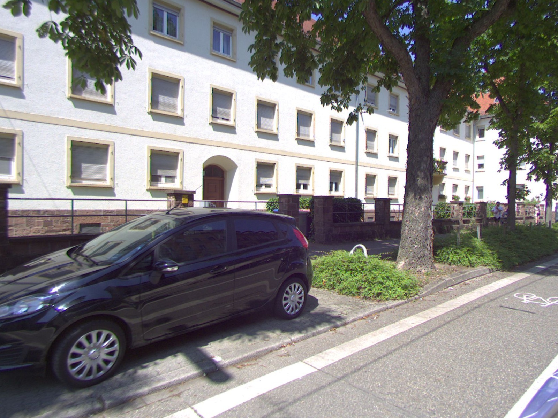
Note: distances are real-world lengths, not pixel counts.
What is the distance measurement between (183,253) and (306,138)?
50.8ft

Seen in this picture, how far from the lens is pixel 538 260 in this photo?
9.71 metres

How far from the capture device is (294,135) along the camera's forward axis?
1889 centimetres

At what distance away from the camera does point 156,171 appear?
46.9 feet

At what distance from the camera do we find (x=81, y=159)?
12.5 m

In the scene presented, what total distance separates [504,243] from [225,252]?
8.78 meters

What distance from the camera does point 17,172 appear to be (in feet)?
36.9

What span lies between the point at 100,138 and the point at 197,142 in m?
3.87

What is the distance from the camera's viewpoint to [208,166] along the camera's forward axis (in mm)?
16518

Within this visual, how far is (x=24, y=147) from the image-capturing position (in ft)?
37.2

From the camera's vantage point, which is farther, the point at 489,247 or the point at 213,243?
the point at 489,247

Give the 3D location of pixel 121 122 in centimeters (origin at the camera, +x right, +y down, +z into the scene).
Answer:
(-598, -319, 1323)

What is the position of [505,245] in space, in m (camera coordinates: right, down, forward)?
(6.53, 1.02, 9.91)

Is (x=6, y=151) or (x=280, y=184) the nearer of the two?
(x=6, y=151)

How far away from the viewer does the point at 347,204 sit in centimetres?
1337

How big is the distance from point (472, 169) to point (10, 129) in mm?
36321

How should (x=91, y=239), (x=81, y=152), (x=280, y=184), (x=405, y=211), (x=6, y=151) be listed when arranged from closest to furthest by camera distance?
(x=91, y=239) < (x=405, y=211) < (x=6, y=151) < (x=81, y=152) < (x=280, y=184)

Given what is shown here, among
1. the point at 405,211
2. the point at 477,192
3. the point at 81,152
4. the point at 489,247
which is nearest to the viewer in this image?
the point at 405,211

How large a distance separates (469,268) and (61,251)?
767 centimetres

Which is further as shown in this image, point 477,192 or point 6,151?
point 477,192

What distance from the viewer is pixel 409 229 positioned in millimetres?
7633

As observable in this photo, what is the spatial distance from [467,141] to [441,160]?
27.0ft

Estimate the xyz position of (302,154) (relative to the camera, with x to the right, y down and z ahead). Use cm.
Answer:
(132, -295, 1933)
